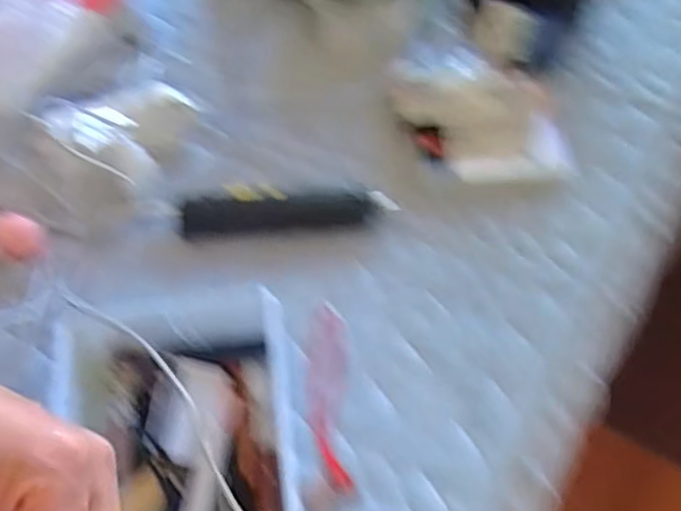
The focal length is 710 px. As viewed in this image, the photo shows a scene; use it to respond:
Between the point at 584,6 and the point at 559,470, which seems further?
the point at 584,6

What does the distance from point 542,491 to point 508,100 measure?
12.80 inches

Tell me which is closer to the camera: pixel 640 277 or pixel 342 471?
pixel 342 471

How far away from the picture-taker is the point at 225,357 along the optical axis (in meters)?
0.512

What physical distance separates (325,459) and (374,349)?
0.091 meters

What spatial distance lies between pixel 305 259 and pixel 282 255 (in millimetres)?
19

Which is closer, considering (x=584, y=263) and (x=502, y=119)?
(x=584, y=263)

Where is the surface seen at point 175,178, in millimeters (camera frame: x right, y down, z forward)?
(-139, -65, 595)

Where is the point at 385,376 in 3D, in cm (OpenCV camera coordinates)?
(3.3, 8.8, 51.9)

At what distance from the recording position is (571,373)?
1.693 feet

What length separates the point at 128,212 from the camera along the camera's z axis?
1.961 feet

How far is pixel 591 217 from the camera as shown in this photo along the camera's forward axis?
57.9 cm

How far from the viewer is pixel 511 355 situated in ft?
1.724

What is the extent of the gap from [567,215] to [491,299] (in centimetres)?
10.0

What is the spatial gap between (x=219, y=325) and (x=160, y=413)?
7.3 cm

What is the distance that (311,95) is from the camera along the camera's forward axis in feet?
2.157

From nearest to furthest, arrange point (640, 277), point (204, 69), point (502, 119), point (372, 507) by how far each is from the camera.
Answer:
point (372, 507)
point (640, 277)
point (502, 119)
point (204, 69)

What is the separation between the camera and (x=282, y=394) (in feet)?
1.623

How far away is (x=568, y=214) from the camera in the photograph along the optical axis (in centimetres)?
58.2

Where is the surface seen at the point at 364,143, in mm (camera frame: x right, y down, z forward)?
(22, -100, 633)

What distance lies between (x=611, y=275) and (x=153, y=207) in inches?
14.56

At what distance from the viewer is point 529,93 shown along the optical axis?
62.2cm

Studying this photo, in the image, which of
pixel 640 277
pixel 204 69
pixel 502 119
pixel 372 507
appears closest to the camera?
pixel 372 507
